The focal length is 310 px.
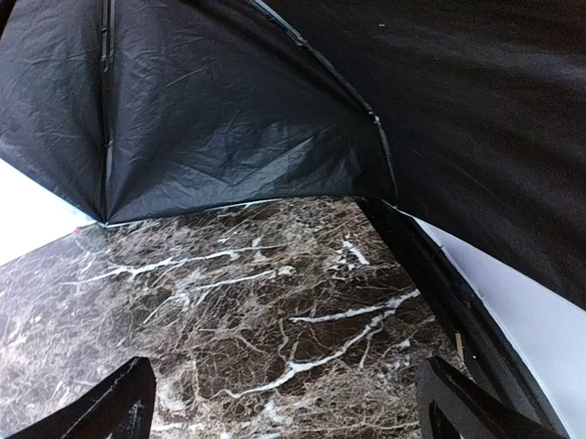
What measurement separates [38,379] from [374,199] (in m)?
0.463

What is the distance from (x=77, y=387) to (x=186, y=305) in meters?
0.155

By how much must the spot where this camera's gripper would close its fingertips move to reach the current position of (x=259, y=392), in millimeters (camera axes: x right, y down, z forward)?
(-20, 85, 130)

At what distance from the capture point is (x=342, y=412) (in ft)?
0.654

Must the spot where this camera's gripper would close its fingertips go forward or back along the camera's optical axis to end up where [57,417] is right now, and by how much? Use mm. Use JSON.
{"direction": "back", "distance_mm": 42}

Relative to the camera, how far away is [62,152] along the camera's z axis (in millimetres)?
349

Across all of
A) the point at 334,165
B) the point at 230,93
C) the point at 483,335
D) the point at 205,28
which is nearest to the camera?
the point at 483,335

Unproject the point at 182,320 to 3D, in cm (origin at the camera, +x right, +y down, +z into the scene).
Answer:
(-10.1, 10.0, 29.0)

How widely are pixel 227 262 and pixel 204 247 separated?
44 millimetres

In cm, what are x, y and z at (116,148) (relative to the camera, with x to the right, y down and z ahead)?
(-21.9, -9.3, 36.2)

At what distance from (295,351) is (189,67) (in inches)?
11.55

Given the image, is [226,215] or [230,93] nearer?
[230,93]

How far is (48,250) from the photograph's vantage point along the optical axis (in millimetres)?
433

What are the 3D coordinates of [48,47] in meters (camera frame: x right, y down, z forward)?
(-0.266, -0.195, 0.245)

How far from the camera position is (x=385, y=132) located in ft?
1.094

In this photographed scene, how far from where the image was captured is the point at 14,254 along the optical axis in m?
0.454

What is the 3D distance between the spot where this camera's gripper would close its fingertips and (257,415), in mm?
154

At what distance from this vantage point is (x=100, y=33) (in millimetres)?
253

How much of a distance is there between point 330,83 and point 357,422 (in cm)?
31.2

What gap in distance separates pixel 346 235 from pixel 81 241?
0.402m

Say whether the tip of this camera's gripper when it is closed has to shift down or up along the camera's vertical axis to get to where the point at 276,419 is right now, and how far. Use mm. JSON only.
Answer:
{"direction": "down", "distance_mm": 99}

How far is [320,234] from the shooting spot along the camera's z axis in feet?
1.112

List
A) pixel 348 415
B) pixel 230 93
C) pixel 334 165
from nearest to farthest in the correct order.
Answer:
1. pixel 348 415
2. pixel 230 93
3. pixel 334 165

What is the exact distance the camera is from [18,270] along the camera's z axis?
41.3 centimetres

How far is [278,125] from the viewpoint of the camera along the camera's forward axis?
0.337 meters

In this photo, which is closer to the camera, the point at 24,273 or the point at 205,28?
the point at 205,28
